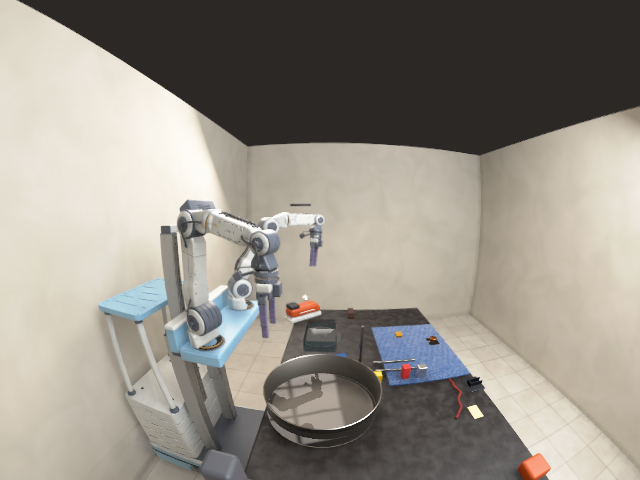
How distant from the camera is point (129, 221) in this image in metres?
1.058

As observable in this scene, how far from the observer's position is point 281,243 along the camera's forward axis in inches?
122.59

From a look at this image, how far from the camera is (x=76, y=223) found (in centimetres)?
68.2

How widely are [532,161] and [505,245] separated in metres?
1.084

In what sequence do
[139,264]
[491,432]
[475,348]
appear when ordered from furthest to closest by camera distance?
[475,348] → [139,264] → [491,432]

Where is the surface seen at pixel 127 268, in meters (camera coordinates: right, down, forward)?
(-1.076, 0.159, 1.040)

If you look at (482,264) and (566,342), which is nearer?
(566,342)

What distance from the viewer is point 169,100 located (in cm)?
126.0

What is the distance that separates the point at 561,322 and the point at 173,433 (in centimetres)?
303.9

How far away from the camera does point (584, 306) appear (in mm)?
1076

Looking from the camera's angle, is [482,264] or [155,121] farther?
[482,264]

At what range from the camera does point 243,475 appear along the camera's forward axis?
0.246 metres

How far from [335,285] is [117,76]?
3103mm

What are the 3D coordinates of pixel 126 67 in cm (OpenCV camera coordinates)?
(-107.9, -96.2, 77.9)

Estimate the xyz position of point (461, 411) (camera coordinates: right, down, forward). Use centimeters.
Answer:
(55.8, 67.6, 66.3)

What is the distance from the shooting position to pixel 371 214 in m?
3.013

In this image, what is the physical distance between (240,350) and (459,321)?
2.951m

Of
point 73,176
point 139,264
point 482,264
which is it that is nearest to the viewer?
point 73,176

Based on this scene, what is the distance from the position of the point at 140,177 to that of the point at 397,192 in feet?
9.116

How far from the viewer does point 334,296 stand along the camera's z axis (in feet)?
10.395

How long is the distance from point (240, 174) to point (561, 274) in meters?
3.694

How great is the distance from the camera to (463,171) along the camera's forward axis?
9.420ft

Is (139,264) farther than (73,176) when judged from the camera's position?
Yes
